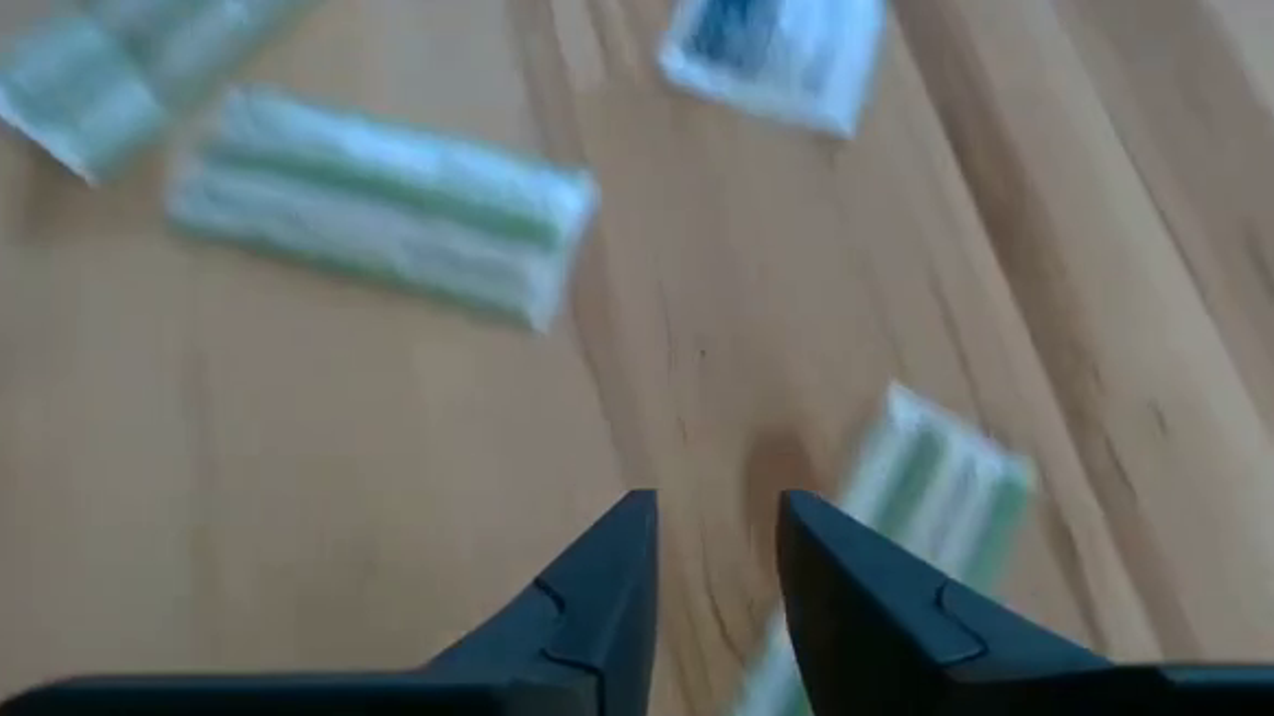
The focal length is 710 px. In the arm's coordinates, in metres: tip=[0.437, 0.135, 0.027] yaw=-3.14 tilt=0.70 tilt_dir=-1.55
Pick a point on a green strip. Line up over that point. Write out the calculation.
Green strip: pixel (502, 222)
Where the gripper would land: (715, 544)
Gap right in the picture ≈ -0.047 m
Gap up in the picture ≈ 0.070 m
Picture right, in the arm's axes = (cos(yaw), sin(yaw)) = (cos(-3.14), sin(-3.14)) = (-1.000, -0.002)
Picture up, in the arm's axes = (-sin(yaw), cos(yaw)) = (0.002, -1.000)
Move = gap right × picture right + gap up × picture up = -0.047 × (-1.000, -0.002) + 0.070 × (0.002, -1.000) = (0.047, -0.070) m
Target = tip + move = (0.437, 0.135) + (0.047, -0.070) = (0.484, 0.065) m
Length of the move = √(0.047² + (-0.070)²) = 0.084 m
Lined up before moving (within 0.02 m)? 0.084 ≥ 0.02, so no
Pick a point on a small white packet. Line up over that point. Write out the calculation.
Small white packet: pixel (769, 55)
Where the gripper would land: (715, 544)
Gap right in the picture ≈ 0.015 m
Gap up in the picture ≈ 0.121 m
Picture right, in the arm's axes = (cos(yaw), sin(yaw)) = (cos(-3.14), sin(-3.14)) = (-1.000, -0.002)
Picture up, in the arm's axes = (-sin(yaw), cos(yaw)) = (0.002, -1.000)
Move = gap right × picture right + gap up × picture up = 0.015 × (-1.000, -0.002) + 0.121 × (0.002, -1.000) = (-0.015, -0.121) m
Target = tip + move = (0.437, 0.135) + (-0.015, -0.121) = (0.422, 0.014) m
Length of the move = √((-0.015)² + (-0.121)²) = 0.122 m
Lined up before moving (within 0.02 m)? 0.122 ≥ 0.02, so no
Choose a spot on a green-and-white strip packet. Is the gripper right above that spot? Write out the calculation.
Green-and-white strip packet: pixel (406, 206)
Where the gripper would land: (715, 544)
Gap right in the picture ≈ -0.069 m
Gap up in the picture ≈ 0.074 m
Picture right, in the arm's axes = (cos(yaw), sin(yaw)) = (cos(-3.14), sin(-3.14)) = (-1.000, -0.002)
Picture up, in the arm's axes = (-sin(yaw), cos(yaw)) = (0.002, -1.000)
Move = gap right × picture right + gap up × picture up = -0.069 × (-1.000, -0.002) + 0.074 × (0.002, -1.000) = (0.069, -0.074) m
Target = tip + move = (0.437, 0.135) + (0.069, -0.074) = (0.506, 0.061) m
Length of the move = √(0.069² + (-0.074)²) = 0.101 m
Lined up (within 0.02 m)? 0.101 ≥ 0.02, so no
